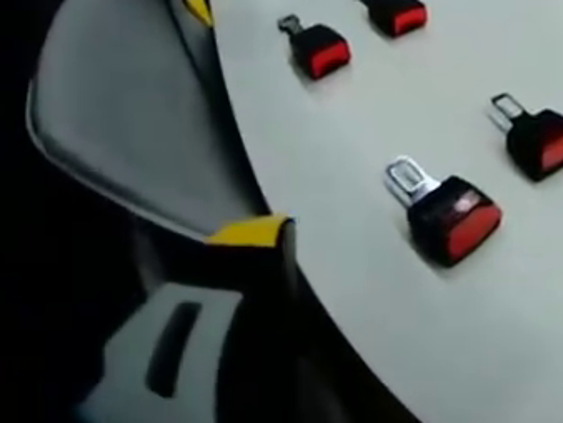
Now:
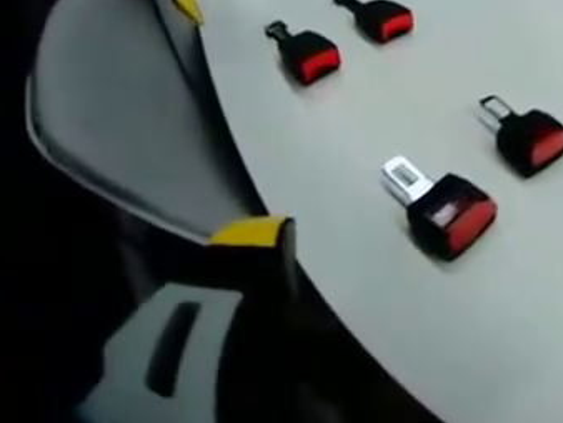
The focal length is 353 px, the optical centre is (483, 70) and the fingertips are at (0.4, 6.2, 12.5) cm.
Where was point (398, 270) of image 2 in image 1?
[397, 275]
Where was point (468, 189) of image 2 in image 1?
[472, 192]
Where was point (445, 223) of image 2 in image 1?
[446, 228]
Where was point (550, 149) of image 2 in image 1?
[562, 152]
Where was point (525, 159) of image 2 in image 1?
[535, 162]
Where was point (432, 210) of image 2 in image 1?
[433, 214]
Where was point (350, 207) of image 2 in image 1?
[352, 207]
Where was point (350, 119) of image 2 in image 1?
[358, 115]
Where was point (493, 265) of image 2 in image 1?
[496, 271]
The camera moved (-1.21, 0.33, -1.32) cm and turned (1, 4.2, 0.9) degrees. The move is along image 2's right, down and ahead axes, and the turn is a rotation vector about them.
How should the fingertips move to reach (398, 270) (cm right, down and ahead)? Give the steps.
Match in image 1: (397, 275)
Lens distortion: significant, but it mostly cancels in the depth
Corrected for the turn = (397, 275) rotated by (-1, -4.2, -0.9) degrees = (371, 289)
Disparity in x = 371 − 398 = -27 px
Pixels from centre = 371 − 483 = -112 px
Depth = (focal length × move right − pixels from centre × move ahead) ÷ disparity = (353 × (-1.21) − (-112) × (-1.32)) ÷ (-27) = (-427.13 − 147.84) ÷ (-27) = -574.97 ÷ (-27) = 21.3 cm
Right of the camera ≈ -5.9 cm
Down from the camera ≈ 14.0 cm
Offset = (right, down, depth) − fingertips = (-5.9, 14.0, 21.3) − (0.4, 6.2, 12.5) = (-6.3, 7.8, 8.8) cm
Between the fingers? no
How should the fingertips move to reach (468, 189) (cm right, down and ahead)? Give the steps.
Match in image 1: (472, 192)
Lens distortion: small
Corrected for the turn = (472, 192) rotated by (-1, -4.2, -0.9) degrees = (448, 200)
Disparity in x = 448 − 468 = -20 px
Pixels from centre = 448 − 483 = -35 px
Depth = (focal length × move right − pixels from centre × move ahead) ÷ disparity = (353 × (-1.21) − (-35) × (-1.32)) ÷ (-20) = (-427.13 − 46.2) ÷ (-20) = -473.33 ÷ (-20) = 23.7 cm
Right of the camera ≈ -1.0 cm
Down from the camera ≈ 8.3 cm
Offset = (right, down, depth) − fingertips = (-1.0, 8.3, 23.7) − (0.4, 6.2, 12.5) = (-1.4, 2.1, 11.2) cm
Between the fingers? no
